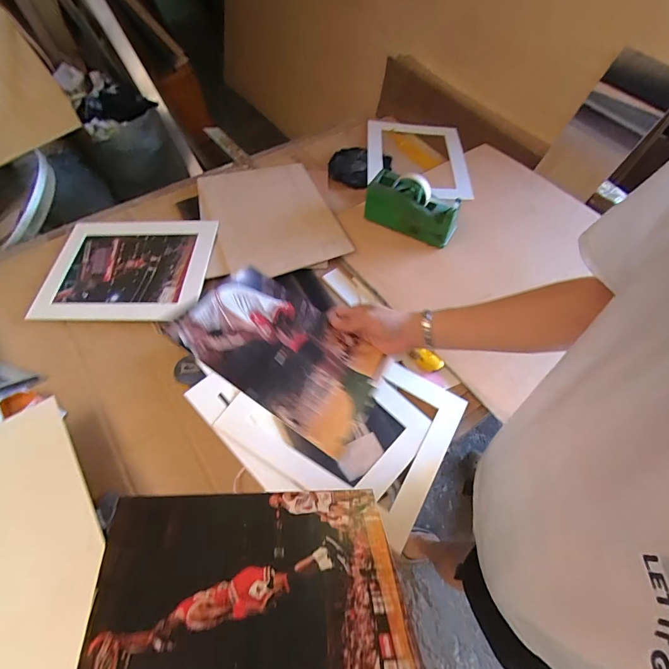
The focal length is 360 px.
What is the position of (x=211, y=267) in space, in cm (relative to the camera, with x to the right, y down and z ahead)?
(-25.7, -14.0, 74.7)

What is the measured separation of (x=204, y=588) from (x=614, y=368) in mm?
398

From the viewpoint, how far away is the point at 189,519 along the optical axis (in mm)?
350

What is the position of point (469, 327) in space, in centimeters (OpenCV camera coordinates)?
(18.1, -1.0, 48.2)

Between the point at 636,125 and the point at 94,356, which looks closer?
the point at 94,356

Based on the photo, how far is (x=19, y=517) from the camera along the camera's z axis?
1.684 feet

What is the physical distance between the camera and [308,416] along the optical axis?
423mm

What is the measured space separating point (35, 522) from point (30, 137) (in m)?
1.363

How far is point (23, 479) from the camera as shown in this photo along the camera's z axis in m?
0.533

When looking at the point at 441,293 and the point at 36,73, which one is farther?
the point at 36,73

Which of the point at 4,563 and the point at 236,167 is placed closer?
the point at 4,563

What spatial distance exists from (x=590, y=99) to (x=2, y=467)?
64.80 inches

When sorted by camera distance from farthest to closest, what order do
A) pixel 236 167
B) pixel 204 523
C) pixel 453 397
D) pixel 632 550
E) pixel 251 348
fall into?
pixel 236 167 > pixel 453 397 > pixel 251 348 > pixel 204 523 > pixel 632 550

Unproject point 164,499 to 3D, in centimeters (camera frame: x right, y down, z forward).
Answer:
(-16.7, 16.2, 35.1)

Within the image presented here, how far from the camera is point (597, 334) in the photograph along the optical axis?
351mm

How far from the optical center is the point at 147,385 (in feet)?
2.122

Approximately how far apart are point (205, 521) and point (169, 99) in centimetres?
277.0

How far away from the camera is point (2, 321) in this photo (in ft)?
2.340

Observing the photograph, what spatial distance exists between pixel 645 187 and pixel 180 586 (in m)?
0.529

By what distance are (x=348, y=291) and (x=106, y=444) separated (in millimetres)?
516

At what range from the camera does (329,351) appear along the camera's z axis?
50.4 centimetres

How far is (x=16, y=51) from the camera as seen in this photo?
42.43 inches

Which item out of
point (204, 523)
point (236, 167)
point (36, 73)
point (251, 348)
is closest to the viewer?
point (204, 523)
